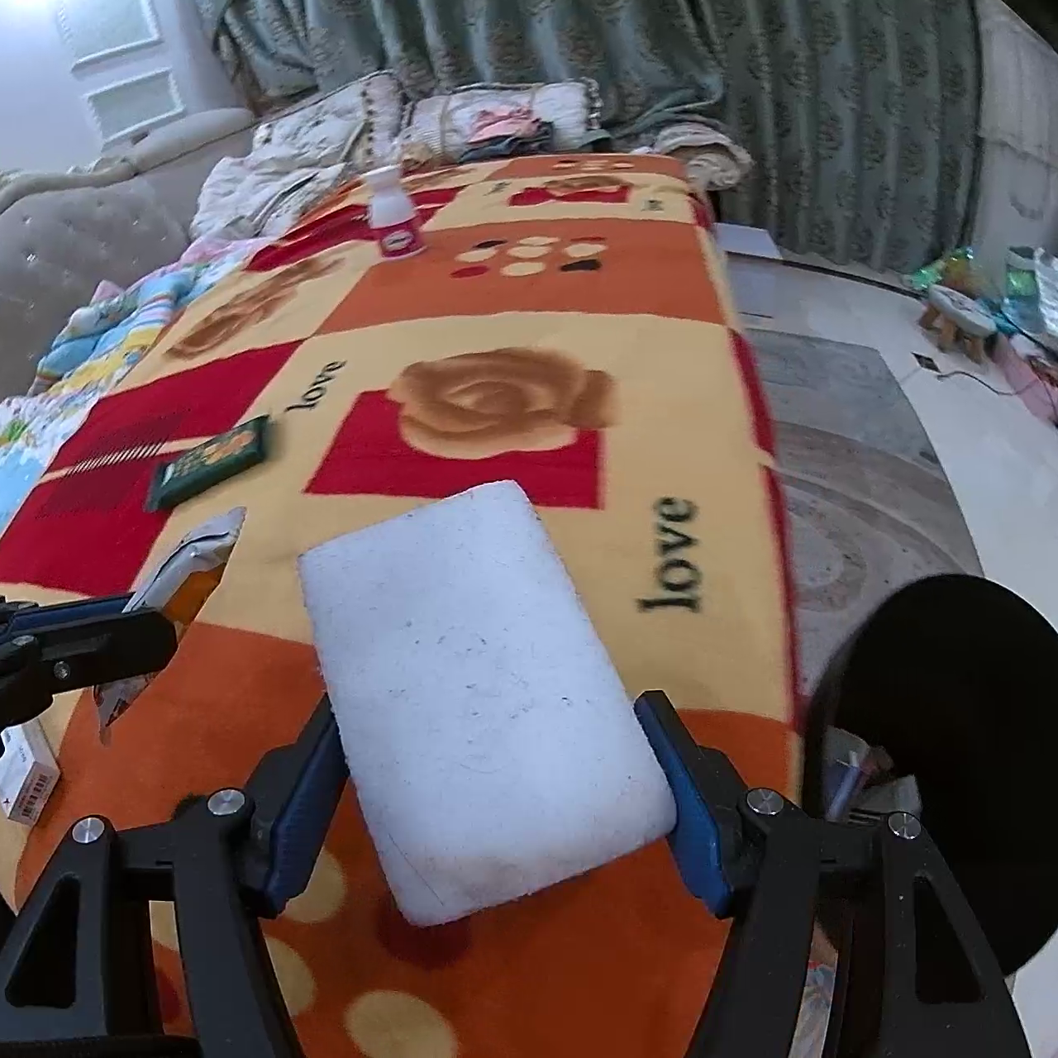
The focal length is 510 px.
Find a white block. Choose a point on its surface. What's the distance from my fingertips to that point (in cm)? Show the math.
Where the fingertips would meet: at (492, 712), depth ≈ 12.9 cm
White block: at (504, 769), depth ≈ 8.3 cm
Forward = object depth - fingertip depth = 8.3 - 12.9 = -4.6 cm
Right of the fingertips ≈ 0.2 cm
Down from the fingertips ≈ -0.3 cm
Distance = √(forward² + right² + down²) = √((-4.6)² + 0.2² + (-0.3)²) = 4.6 cm
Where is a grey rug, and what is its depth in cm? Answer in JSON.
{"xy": [876, 518], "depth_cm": 73.3}
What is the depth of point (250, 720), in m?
0.187
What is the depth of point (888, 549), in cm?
69.4
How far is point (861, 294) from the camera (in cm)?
123.6
